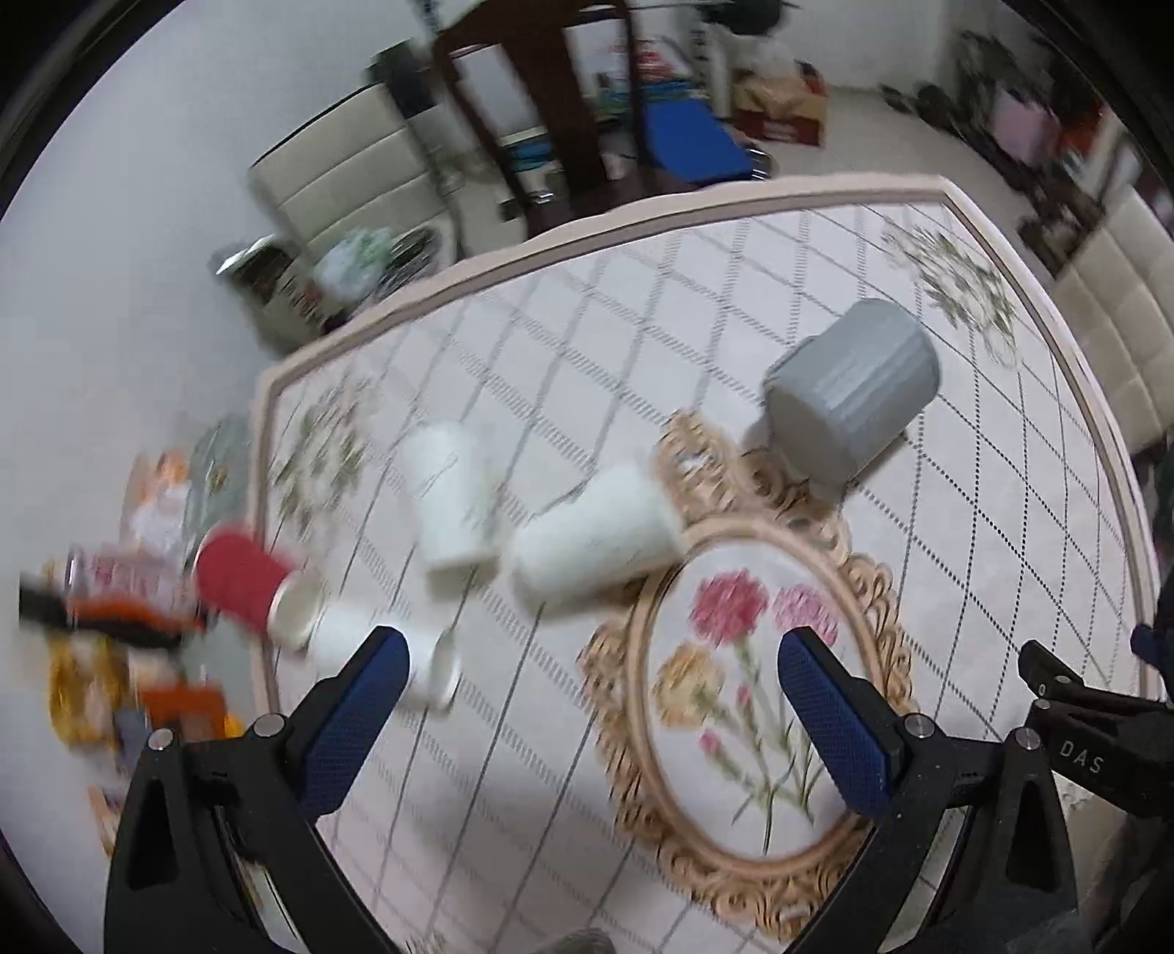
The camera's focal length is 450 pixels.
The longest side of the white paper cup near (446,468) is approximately 9.3 cm.
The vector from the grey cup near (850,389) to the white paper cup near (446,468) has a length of 25.0 cm.
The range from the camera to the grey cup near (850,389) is 22.0 cm.
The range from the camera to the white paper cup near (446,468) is 27.8 cm.
